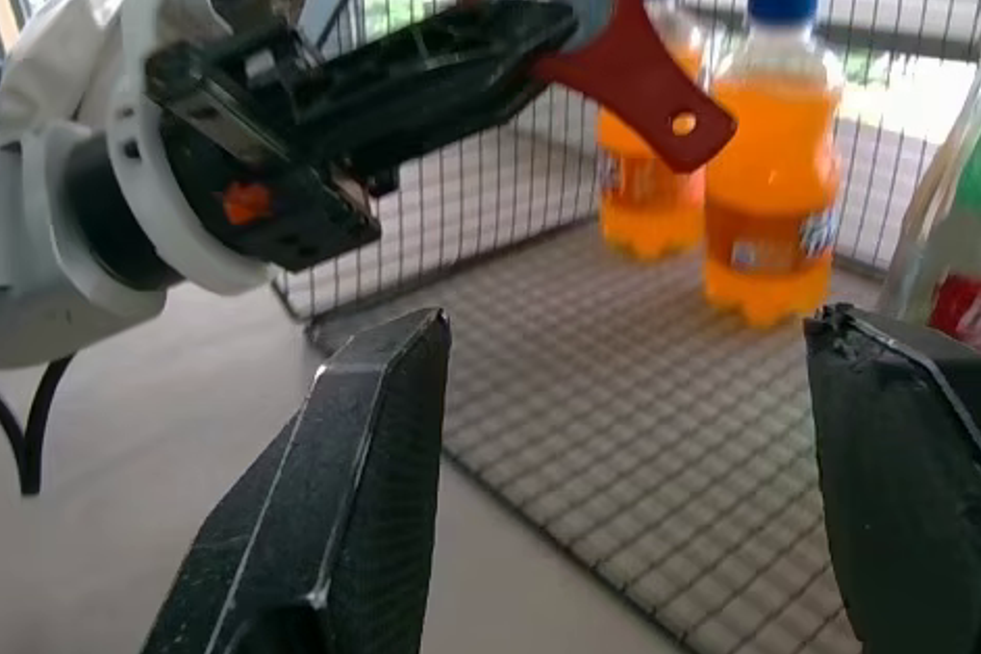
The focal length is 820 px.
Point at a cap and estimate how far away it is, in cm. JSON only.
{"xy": [780, 3], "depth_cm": 34.5}
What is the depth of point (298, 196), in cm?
21.5
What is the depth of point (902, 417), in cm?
7.4
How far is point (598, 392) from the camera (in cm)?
36.1
